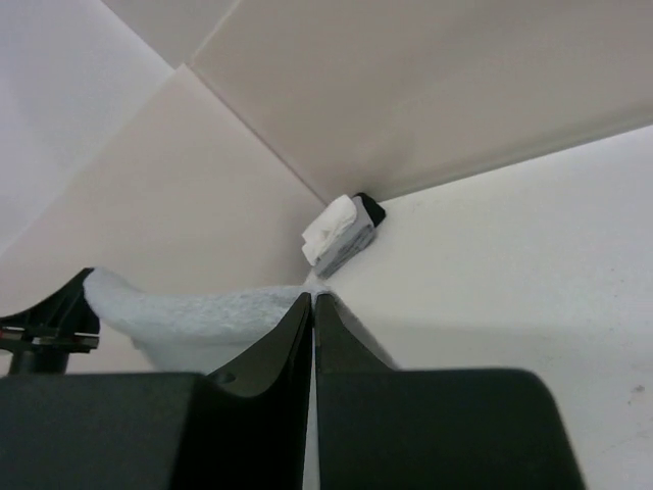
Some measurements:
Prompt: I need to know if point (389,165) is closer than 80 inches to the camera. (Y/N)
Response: Y

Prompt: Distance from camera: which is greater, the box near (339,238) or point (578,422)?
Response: the box near (339,238)

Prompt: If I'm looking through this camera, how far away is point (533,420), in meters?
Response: 0.031 meters

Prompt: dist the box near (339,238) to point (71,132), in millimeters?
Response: 604 millimeters

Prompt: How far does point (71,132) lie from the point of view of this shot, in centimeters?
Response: 80.1 centimeters

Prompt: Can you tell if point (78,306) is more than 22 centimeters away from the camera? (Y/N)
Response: Y

